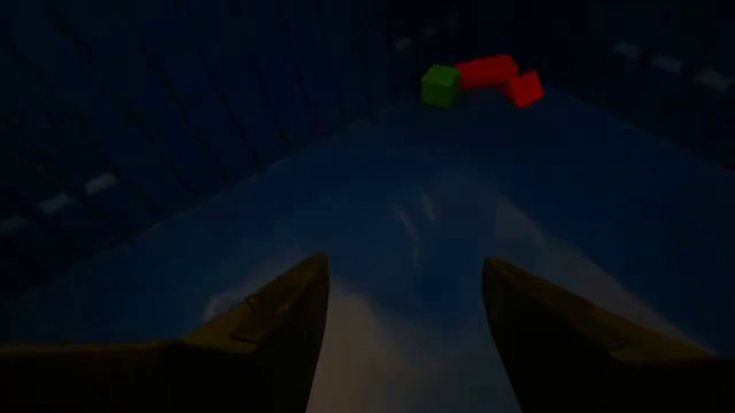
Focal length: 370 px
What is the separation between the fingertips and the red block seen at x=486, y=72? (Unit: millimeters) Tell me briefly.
Around 338 mm to the red block seen at x=486, y=72.
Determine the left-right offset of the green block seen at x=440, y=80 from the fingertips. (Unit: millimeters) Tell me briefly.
Should be 60 mm right.
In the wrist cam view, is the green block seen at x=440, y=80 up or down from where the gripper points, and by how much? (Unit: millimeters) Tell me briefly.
Estimate: 45 mm up.
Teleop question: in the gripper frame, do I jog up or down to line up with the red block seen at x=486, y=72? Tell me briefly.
Move the gripper up.
